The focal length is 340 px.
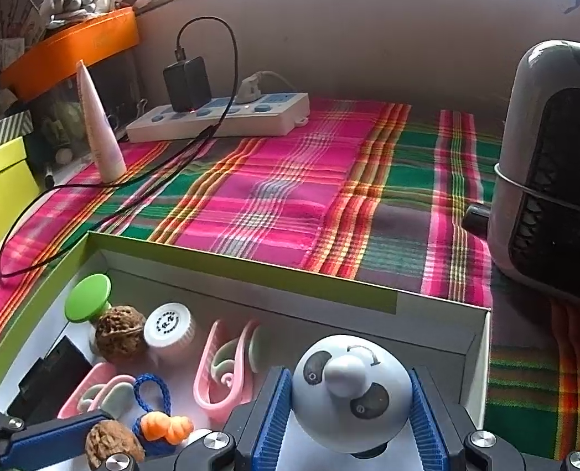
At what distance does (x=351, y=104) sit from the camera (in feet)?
1.320

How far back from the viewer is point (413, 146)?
0.296 meters

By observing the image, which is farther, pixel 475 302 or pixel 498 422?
pixel 475 302

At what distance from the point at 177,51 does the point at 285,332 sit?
1.275 ft

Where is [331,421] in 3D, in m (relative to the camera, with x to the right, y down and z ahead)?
(0.012, 0.059, 0.097)

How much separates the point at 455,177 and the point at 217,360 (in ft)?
0.726

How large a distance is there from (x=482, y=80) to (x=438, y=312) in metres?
0.389

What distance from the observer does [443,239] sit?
18.9 cm

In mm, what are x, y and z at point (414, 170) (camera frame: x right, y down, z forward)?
(99, -55, 261)

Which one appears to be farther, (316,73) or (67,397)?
(316,73)

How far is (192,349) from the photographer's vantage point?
0.529ft

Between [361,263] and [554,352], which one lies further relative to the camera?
[361,263]

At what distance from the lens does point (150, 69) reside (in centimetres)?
53.5

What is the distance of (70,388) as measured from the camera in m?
0.145

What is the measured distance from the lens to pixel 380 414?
0.092 meters

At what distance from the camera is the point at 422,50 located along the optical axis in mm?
378

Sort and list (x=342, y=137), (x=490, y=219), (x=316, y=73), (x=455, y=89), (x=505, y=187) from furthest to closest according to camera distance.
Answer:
(x=316, y=73) → (x=455, y=89) → (x=342, y=137) → (x=490, y=219) → (x=505, y=187)

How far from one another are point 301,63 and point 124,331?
1.435ft

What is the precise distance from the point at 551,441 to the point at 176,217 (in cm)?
27.7

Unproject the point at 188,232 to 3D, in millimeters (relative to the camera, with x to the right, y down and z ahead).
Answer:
(-73, -4, 239)

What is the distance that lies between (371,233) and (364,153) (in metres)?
0.113

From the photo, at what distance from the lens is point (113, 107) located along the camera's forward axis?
0.515 meters

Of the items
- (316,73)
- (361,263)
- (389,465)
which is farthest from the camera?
(316,73)
